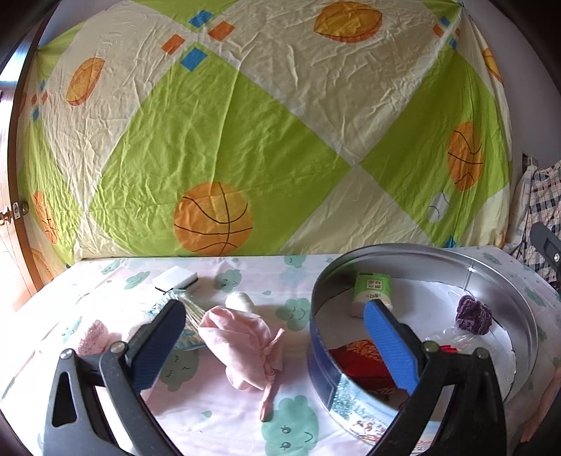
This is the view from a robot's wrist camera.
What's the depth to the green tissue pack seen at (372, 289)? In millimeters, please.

Depth: 233 millimeters.

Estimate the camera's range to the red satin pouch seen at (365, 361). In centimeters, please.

It's about 11.7 centimeters away.

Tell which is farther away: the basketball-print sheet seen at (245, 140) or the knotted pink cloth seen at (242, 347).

The basketball-print sheet is further away.

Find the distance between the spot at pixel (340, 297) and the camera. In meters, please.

Somewhere near 0.266 meters.

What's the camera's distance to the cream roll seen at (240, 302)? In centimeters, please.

Depth: 23.9 centimeters.

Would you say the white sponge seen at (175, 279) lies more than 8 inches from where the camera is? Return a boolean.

true

